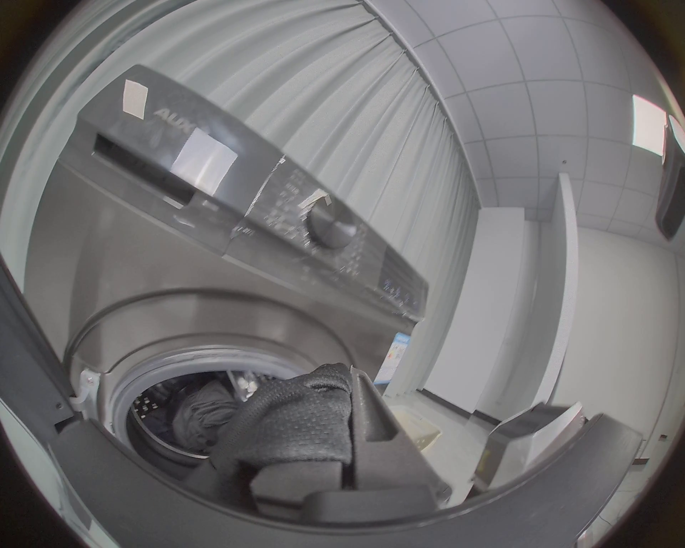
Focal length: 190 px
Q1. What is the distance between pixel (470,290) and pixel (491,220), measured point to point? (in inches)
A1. 46.2 in.

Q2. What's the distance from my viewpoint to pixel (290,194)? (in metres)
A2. 0.174 m.

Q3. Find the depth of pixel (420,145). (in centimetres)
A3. 120.1 cm.

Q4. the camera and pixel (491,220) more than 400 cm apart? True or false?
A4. False.

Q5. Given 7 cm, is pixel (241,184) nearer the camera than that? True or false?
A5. False.

